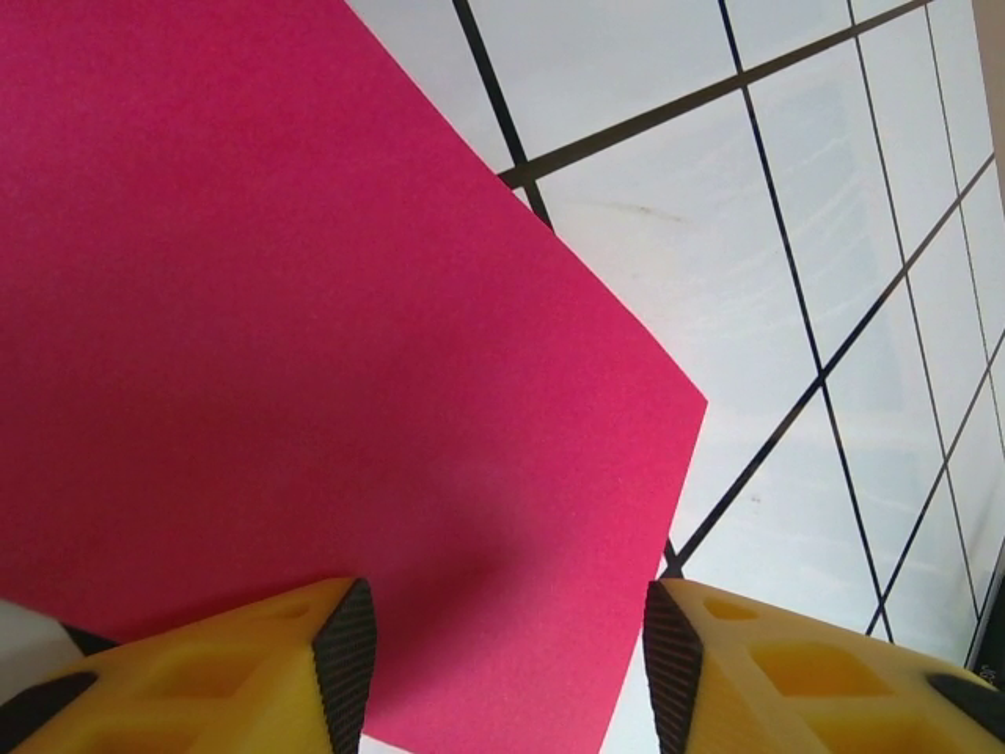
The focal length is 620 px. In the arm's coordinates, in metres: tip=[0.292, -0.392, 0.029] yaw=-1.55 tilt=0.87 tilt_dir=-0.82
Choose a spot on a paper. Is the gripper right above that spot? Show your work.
Paper: pixel (314, 314)
Spot straight below the gripper: (438, 584)
Gap right in the image ~ -0.024 m
Gap up in the image ~ 0.044 m
Image right, in the arm's axes = (cos(yaw), sin(yaw)) = (cos(-1.55), sin(-1.55)) = (0.021, -1.000)
Image up, in the arm's axes = (-sin(yaw), cos(yaw)) = (1.000, 0.021)
Move = gap right * image right + gap up * image up = -0.024 * (0.021, -1.000) + 0.044 * (1.000, 0.021) = (0.043, 0.025) m
Goal = tip + move = (0.292, -0.392) + (0.043, 0.025) = (0.335, -0.367) m
Length of the move = sqrt(0.043**2 + 0.025**2) = 0.050 m
Lined up (within 0.02 m)? 0.050 >= 0.02, so no
